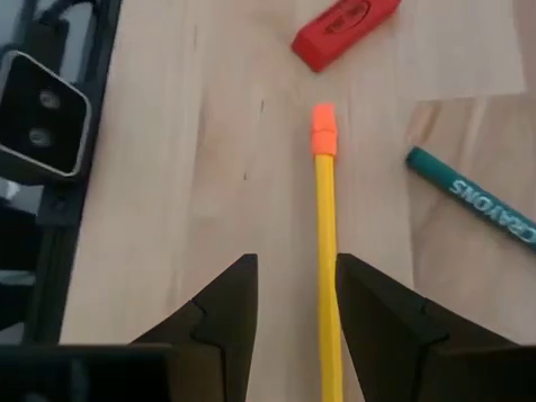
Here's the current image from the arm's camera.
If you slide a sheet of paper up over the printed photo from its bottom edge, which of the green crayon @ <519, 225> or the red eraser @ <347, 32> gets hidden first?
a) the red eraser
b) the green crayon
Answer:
b
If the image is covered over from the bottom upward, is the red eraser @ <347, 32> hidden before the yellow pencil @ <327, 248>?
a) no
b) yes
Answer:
a
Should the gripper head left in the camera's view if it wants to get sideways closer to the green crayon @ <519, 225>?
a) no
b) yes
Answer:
a
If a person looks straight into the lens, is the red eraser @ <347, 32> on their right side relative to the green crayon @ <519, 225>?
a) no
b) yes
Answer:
b
